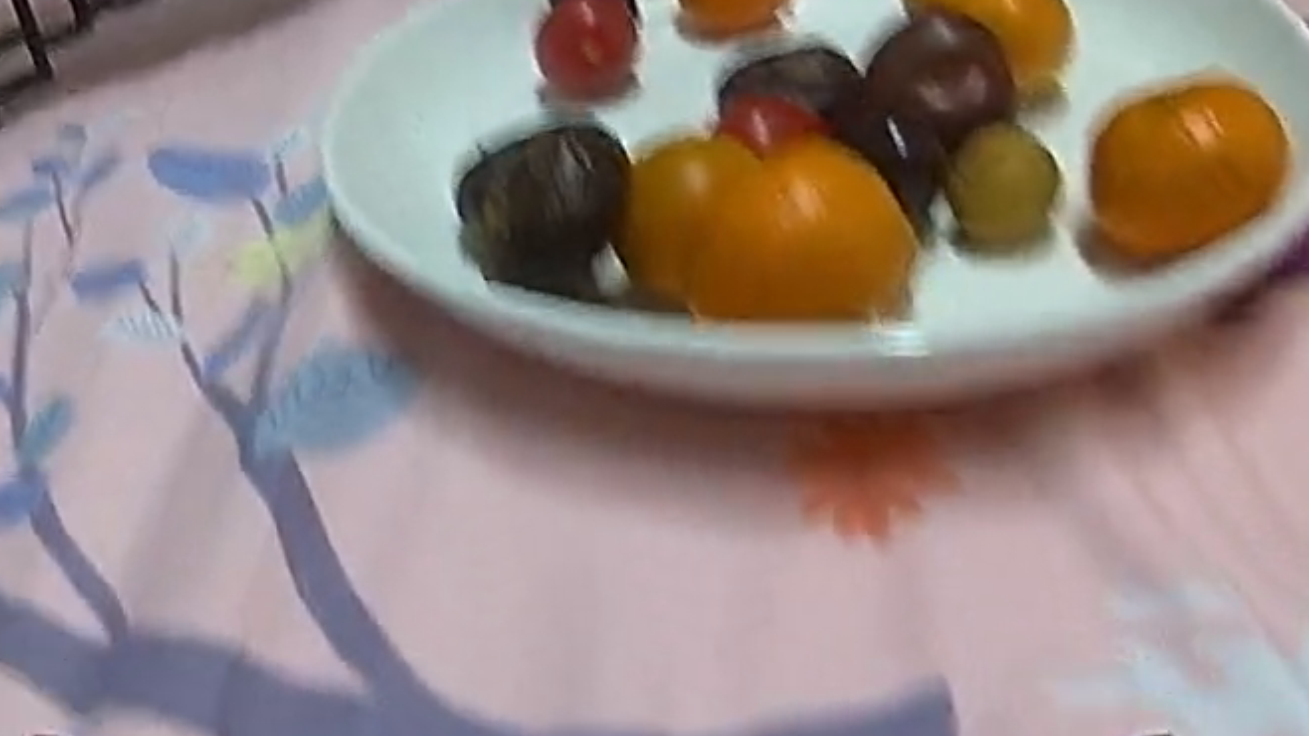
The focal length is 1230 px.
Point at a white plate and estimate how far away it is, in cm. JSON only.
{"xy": [434, 90], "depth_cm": 33.5}
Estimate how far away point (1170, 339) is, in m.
0.238
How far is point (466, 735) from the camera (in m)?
0.192
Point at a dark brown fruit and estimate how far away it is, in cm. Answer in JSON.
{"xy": [943, 72], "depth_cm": 26.2}
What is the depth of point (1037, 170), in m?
0.249
